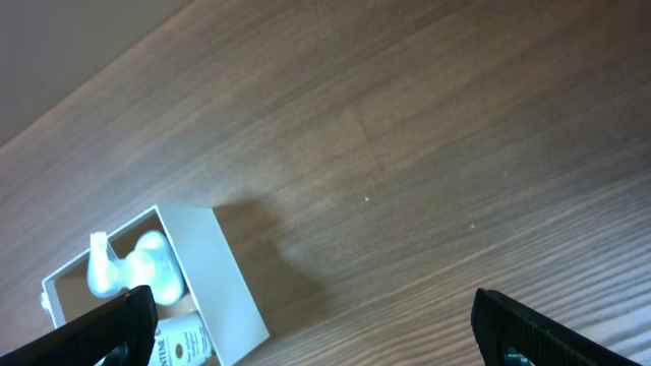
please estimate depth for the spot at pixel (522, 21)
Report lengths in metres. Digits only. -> 0.373
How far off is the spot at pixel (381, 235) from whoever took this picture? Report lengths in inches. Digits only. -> 15.2
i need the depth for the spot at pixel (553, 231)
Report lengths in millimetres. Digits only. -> 340
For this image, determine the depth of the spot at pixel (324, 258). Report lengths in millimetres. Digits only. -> 401
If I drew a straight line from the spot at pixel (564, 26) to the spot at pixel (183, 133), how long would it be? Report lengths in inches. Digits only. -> 19.5
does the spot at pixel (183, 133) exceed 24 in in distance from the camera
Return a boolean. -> False
